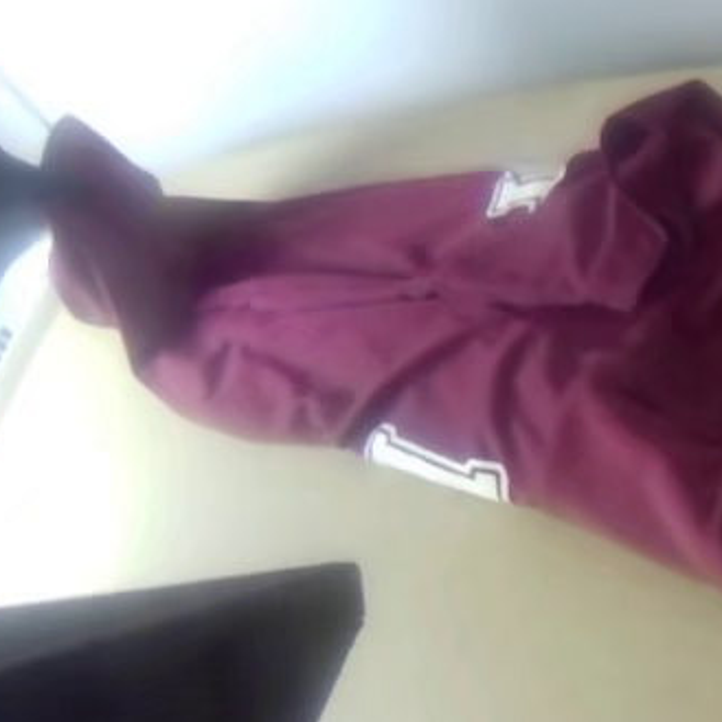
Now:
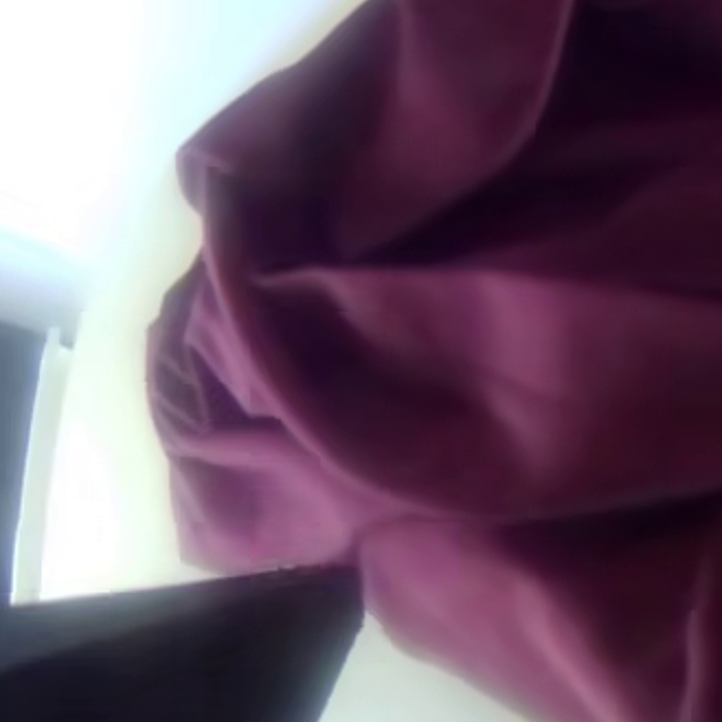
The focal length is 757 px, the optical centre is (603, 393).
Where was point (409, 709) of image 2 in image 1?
[500, 557]
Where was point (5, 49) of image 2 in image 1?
out of view
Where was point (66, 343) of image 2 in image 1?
hidden
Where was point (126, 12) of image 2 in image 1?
out of view
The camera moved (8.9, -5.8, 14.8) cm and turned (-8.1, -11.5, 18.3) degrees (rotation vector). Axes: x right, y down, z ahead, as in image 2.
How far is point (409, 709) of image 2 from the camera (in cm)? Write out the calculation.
Match in image 1: (500, 557)
Lens distortion: too large to triangulate
Depth by eye ≈ 18.4 cm
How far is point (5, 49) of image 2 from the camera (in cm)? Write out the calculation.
Match in image 1: out of view, so can't triangulate
Depth by eye ≈ 48.4 cm
